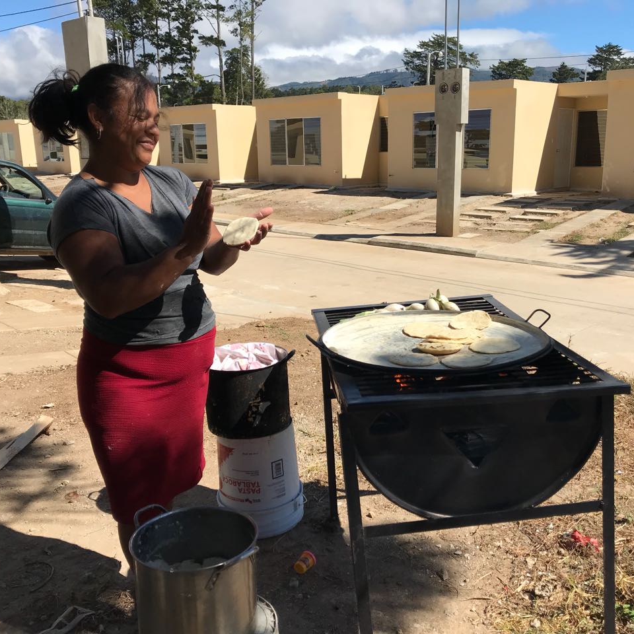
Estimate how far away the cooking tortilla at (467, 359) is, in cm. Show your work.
Edge pixels: (440, 359), (493, 359)
Actual size: about 16.9 cm
Size in the image = 493 - 440 = 53 px
Focal length: about 640 px
Depth = focal length * actual size / size in the image = 640 * 16.9 / 53 = 204.1 cm
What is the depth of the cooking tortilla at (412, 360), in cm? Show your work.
Edge pixels: (387, 359), (438, 360)
Actual size: about 16.5 cm
Size in the image = sqrt((438 - 387)^2 + (360 - 359)^2) = 51 px
Depth = focal length * actual size / size in the image = 640 * 16.5 / 51 = 207.1 cm
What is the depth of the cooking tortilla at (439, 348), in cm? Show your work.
Edge pixels: (415, 348), (462, 348)
Actual size: about 15.8 cm
Size in the image = 462 - 415 = 47 px
Depth = focal length * actual size / size in the image = 640 * 15.8 / 47 = 215.1 cm
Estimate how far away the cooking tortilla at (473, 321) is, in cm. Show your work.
Edge pixels: (451, 319), (492, 321)
Actual size: about 15.9 cm
Size in the image = sqrt((492 - 451)^2 + (321 - 319)^2) = 41 px
Depth = focal length * actual size / size in the image = 640 * 15.9 / 41 = 248.2 cm
